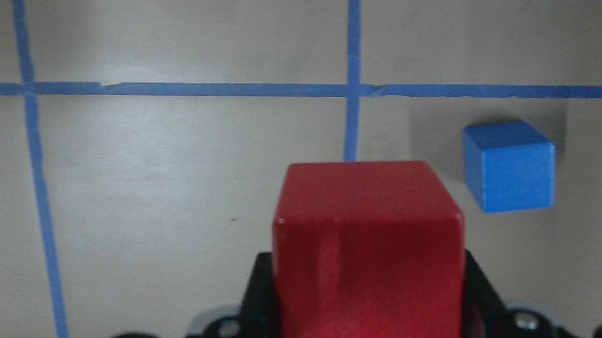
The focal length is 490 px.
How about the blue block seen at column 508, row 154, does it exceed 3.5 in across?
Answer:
no
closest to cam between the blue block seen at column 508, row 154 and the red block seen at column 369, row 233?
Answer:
the red block
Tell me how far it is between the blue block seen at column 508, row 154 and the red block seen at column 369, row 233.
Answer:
about 226 mm
